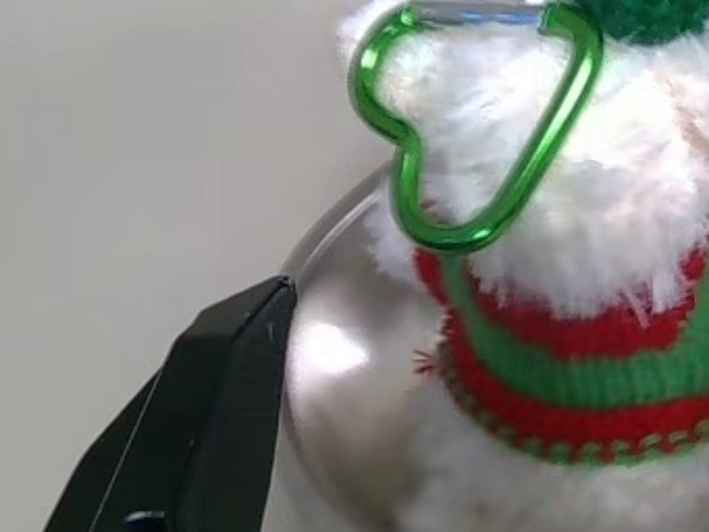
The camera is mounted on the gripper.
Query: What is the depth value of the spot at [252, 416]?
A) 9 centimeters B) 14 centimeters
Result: A) 9 centimeters
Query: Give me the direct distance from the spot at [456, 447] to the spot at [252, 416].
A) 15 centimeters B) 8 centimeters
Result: B) 8 centimeters
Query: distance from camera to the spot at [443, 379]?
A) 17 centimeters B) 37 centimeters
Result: A) 17 centimeters
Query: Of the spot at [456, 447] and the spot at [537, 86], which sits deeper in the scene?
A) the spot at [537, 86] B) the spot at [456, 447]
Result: B) the spot at [456, 447]
